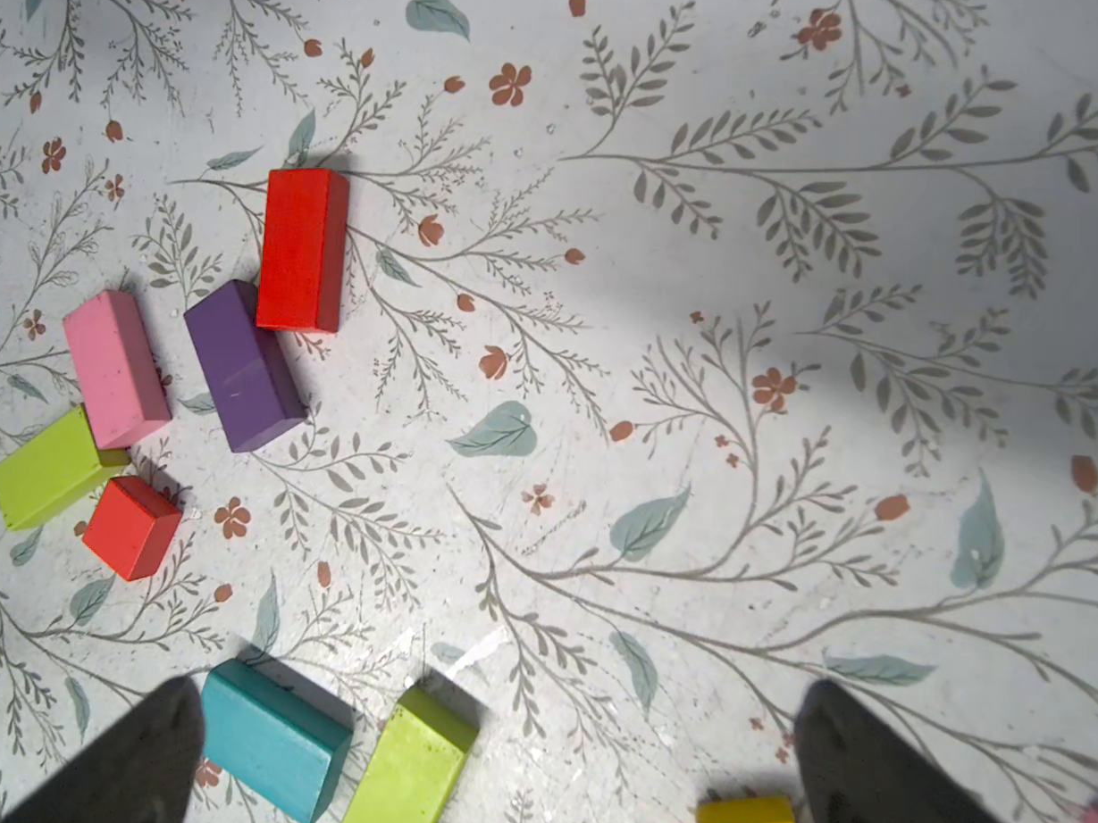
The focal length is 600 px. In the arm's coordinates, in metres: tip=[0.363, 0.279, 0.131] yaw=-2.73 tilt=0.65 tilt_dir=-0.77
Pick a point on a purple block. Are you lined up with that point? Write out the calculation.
Purple block: at (248, 375)
Going straight down, the gripper lands at: (602, 572)
Offset right in the picture ≈ -0.137 m
Offset up in the picture ≈ 0.065 m
Picture right, in the arm's axes = (cos(yaw), sin(yaw)) = (cos(-2.73), sin(-2.73)) = (-0.916, -0.400)
Picture up, in the arm's axes = (-sin(yaw), cos(yaw)) = (0.400, -0.916)
Move = offset right × picture right + offset up × picture up = -0.137 × (-0.916, -0.400) + 0.065 × (0.400, -0.916) = (0.151, -0.005) m
New position = tip + move = (0.363, 0.279) + (0.151, -0.005) = (0.514, 0.274) m
Distance to move = √(0.151² + (-0.005)²) = 0.151 m
Lined up (within 0.02 m)? 0.151 ≥ 0.02, so no
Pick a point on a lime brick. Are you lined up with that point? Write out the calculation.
Lime brick: at (58, 468)
Going straight down, the gripper lands at: (602, 572)
Offset right in the picture ≈ -0.236 m
Offset up in the picture ≈ 0.030 m
Picture right, in the arm's axes = (cos(yaw), sin(yaw)) = (cos(-2.73), sin(-2.73)) = (-0.916, -0.400)
Picture up, in the arm's axes = (-sin(yaw), cos(yaw)) = (0.400, -0.916)
Move = offset right × picture right + offset up × picture up = -0.236 × (-0.916, -0.400) + 0.030 × (0.400, -0.916) = (0.228, 0.067) m
New position = tip + move = (0.363, 0.279) + (0.228, 0.067) = (0.591, 0.346) m
Distance to move = √(0.228² + 0.067²) = 0.238 m
Lined up (within 0.02 m)? 0.238 ≥ 0.02, so no
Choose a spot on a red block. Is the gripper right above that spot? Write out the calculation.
Red block: at (308, 193)
Going straight down, the gripper lands at: (602, 572)
Offset right in the picture ≈ -0.112 m
Offset up in the picture ≈ 0.132 m
Picture right, in the arm's axes = (cos(yaw), sin(yaw)) = (cos(-2.73), sin(-2.73)) = (-0.916, -0.400)
Picture up, in the arm's axes = (-sin(yaw), cos(yaw)) = (0.400, -0.916)
Move = offset right × picture right + offset up × picture up = -0.112 × (-0.916, -0.400) + 0.132 × (0.400, -0.916) = (0.155, -0.076) m
New position = tip + move = (0.363, 0.279) + (0.155, -0.076) = (0.518, 0.203) m
Distance to move = √(0.155² + (-0.076)²) = 0.173 m
Lined up (within 0.02 m)? 0.173 ≥ 0.02, so no
